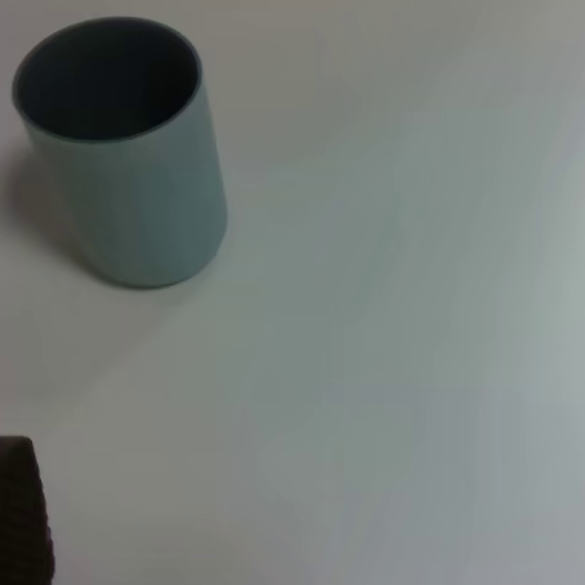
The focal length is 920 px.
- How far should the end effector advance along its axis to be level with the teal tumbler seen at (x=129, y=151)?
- Approx. 20.8 cm
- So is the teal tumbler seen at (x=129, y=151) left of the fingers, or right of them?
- Left
